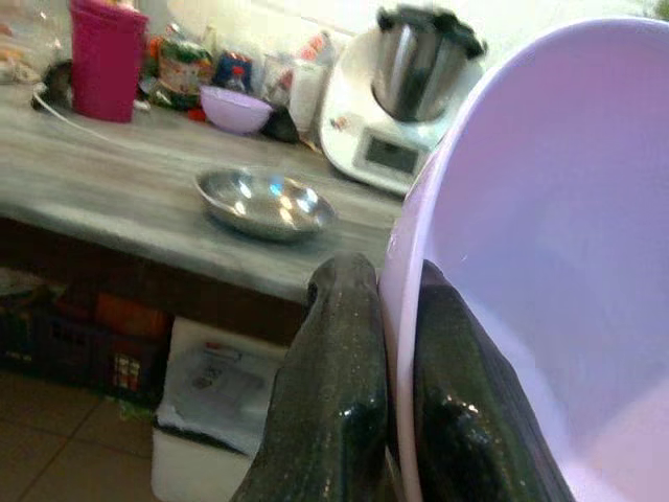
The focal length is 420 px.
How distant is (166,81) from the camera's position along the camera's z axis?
33.55 inches

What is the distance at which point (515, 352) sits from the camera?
13.1cm

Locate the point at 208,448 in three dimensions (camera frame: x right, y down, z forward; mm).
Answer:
(-229, 384, 781)

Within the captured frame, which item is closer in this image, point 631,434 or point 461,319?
point 461,319

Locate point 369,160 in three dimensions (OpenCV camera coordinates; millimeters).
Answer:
(65, -142, 741)

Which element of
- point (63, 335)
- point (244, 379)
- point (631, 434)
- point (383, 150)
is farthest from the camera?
point (63, 335)

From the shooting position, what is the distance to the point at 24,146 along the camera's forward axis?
1.557ft

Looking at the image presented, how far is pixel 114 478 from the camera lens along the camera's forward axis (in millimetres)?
882

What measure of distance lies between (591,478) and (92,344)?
3.660 feet

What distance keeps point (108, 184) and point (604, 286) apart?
45.7 centimetres

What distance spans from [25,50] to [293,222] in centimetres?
65.4

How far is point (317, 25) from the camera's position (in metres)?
0.941

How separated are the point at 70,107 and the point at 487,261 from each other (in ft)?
2.395

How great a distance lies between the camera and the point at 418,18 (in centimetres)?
69.2

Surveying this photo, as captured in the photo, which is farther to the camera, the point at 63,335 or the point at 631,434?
the point at 63,335

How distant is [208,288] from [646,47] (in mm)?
348

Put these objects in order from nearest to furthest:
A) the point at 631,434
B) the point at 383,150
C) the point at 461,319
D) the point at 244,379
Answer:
the point at 461,319
the point at 631,434
the point at 383,150
the point at 244,379

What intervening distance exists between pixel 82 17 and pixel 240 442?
0.728 m

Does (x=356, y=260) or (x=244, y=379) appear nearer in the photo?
(x=356, y=260)

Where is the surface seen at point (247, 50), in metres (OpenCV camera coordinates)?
(-0.187, -0.421, 0.933)

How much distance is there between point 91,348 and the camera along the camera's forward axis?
3.339 feet

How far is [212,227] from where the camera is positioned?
1.397ft

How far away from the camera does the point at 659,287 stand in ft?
0.444
